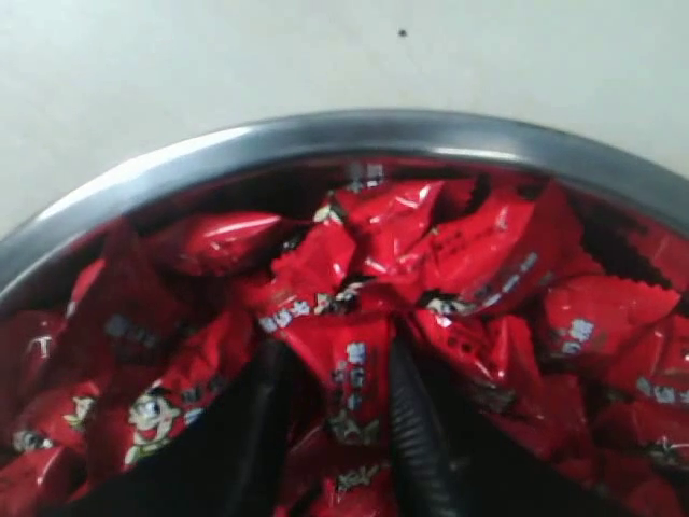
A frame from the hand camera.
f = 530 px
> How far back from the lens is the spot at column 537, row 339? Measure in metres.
0.126 metres, roughly.
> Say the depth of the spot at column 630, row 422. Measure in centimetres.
Depth: 12.6 centimetres.
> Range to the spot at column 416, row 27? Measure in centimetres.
12.3 centimetres.
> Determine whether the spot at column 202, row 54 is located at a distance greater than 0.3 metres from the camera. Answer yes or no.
no
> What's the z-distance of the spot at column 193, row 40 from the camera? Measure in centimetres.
Somewhere near 12.6 centimetres.
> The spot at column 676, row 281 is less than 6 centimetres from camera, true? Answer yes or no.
no
